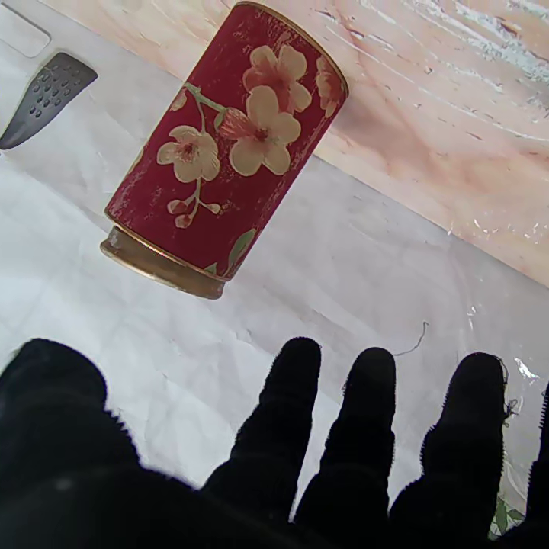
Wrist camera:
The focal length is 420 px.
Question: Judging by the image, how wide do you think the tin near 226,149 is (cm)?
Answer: About 9.7 centimetres, judging by the image.

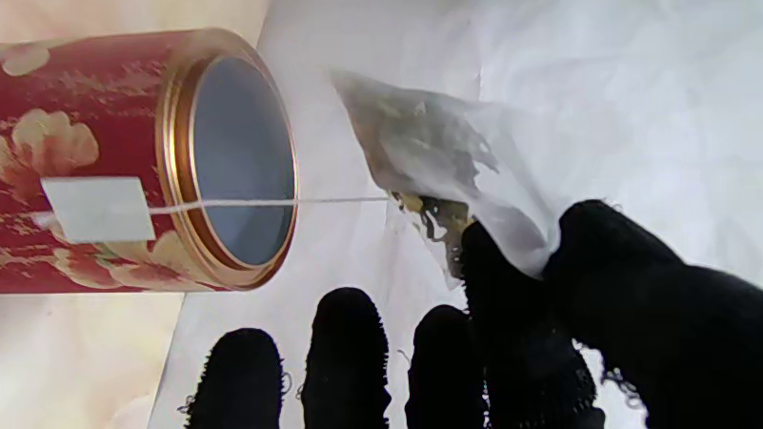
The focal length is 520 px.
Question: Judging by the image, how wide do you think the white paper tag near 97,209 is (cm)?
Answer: About 2.2 centimetres, judging by the image.

